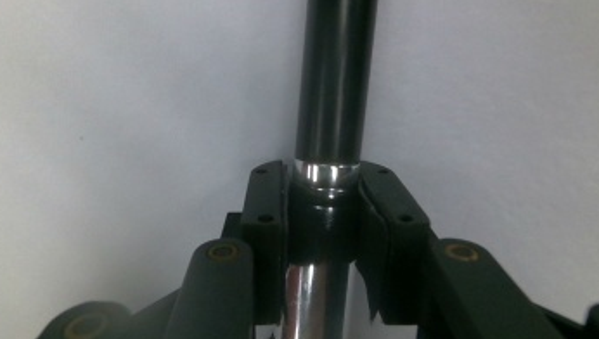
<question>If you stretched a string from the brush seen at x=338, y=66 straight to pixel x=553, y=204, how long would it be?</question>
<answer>The segment joining the brush seen at x=338, y=66 and pixel x=553, y=204 has a length of 7.9cm.</answer>
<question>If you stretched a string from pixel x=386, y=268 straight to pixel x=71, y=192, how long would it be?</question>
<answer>The segment joining pixel x=386, y=268 and pixel x=71, y=192 has a length of 9.4cm.</answer>
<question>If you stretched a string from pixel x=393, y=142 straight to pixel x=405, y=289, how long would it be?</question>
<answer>The segment joining pixel x=393, y=142 and pixel x=405, y=289 has a length of 4.5cm.</answer>
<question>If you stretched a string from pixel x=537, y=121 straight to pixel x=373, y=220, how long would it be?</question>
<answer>The segment joining pixel x=537, y=121 and pixel x=373, y=220 has a length of 6.2cm.</answer>
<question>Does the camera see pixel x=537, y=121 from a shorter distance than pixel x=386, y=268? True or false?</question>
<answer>False.</answer>
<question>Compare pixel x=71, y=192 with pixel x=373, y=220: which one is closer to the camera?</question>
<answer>Checking pixel x=71, y=192 against pixel x=373, y=220, the one with less depth is pixel x=373, y=220.</answer>
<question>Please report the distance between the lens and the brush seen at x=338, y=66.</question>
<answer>Measured from the camera, the brush seen at x=338, y=66 is 7.4cm away.</answer>
